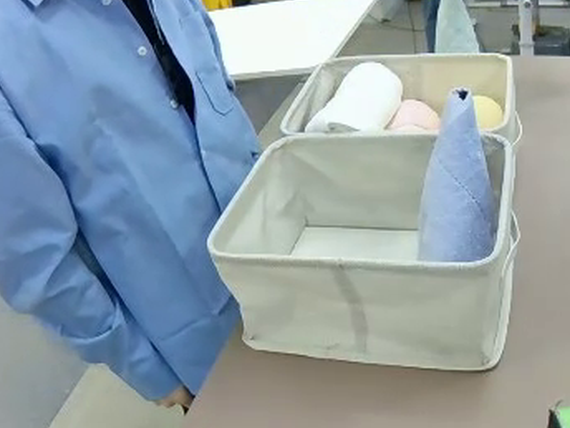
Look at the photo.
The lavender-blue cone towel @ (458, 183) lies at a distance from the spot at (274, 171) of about 230 millimeters.
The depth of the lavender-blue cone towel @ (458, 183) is 574 millimeters.
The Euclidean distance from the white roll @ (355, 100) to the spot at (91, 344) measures 446 millimeters.
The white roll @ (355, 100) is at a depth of 778 millimeters.
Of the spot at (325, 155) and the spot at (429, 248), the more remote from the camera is the spot at (325, 155).
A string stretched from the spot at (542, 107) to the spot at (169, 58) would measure 623 millimeters.
